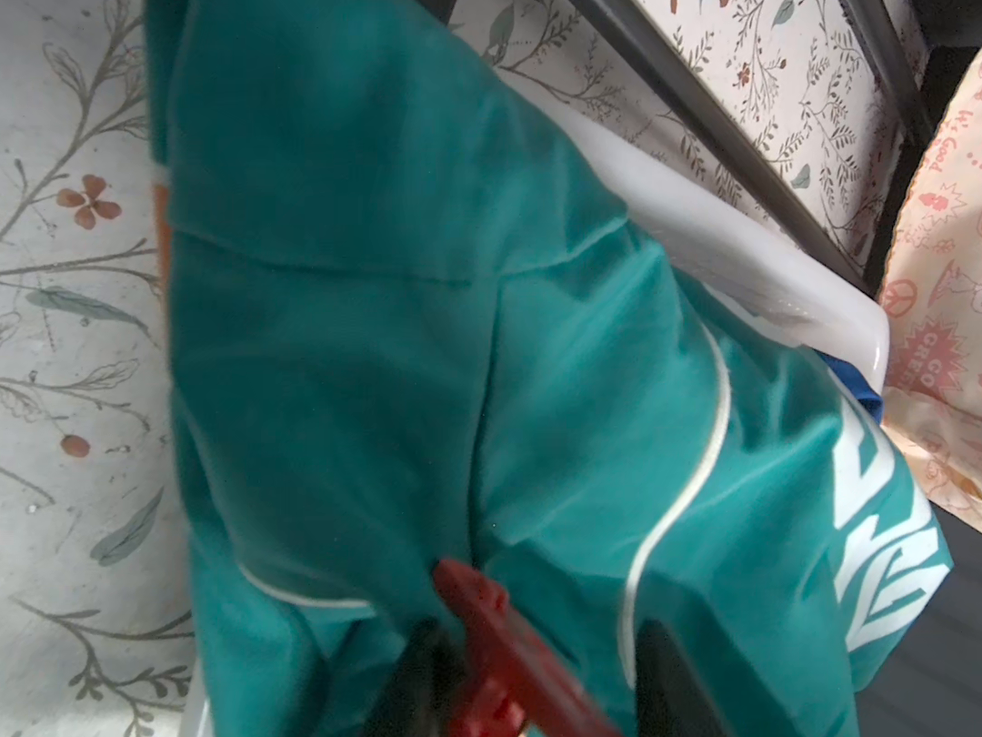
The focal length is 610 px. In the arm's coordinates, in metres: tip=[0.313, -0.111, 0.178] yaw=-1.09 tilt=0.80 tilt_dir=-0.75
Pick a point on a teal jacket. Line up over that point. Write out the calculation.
Teal jacket: at (461, 378)
Spot straight below the gripper: (473, 597)
Offset right in the image ≈ 0.003 m
Offset up in the image ≈ 0.036 m
Image right, in the arm's axes = (cos(yaw), sin(yaw)) = (cos(-1.09), sin(-1.09)) = (0.462, -0.887)
Image up, in the arm's axes = (-sin(yaw), cos(yaw)) = (0.887, 0.462)
Move = offset right × image right + offset up × image up = 0.003 × (0.462, -0.887) + 0.036 × (0.887, 0.462) = (0.033, 0.014) m
Goal = tip + move = (0.313, -0.111) + (0.033, 0.014) = (0.346, -0.097) m
Distance to move = √(0.033² + 0.014²) = 0.036 m
Lined up already (within 0.02 m)? 0.036 ≥ 0.02, so no
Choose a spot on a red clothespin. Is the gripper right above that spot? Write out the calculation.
Red clothespin: at (522, 685)
Spot straight below the gripper: (473, 597)
Offset right in the image ≈ -0.011 m, after correcting for the viewing angle (in raw pixels, the point is right of the landing spot)
Offset up in the image ≈ 0.007 m, after correcting for the viewing angle (in raw pixels, the point is below the landing spot)
Image right, in the arm's axes = (cos(yaw), sin(yaw)) = (cos(-1.09), sin(-1.09)) = (0.462, -0.887)
Image up, in the arm's axes = (-sin(yaw), cos(yaw)) = (0.887, 0.462)
Move = offset right × image right + offset up × image up = -0.011 × (0.462, -0.887) + 0.007 × (0.887, 0.462) = (0.001, 0.013) m
Goal = tip + move = (0.313, -0.111) + (0.001, 0.013) = (0.314, -0.098) m
Distance to move = √(0.001² + 0.013²) = 0.013 m
Lined up (within 0.02 m)? 0.013 < 0.02, so yes
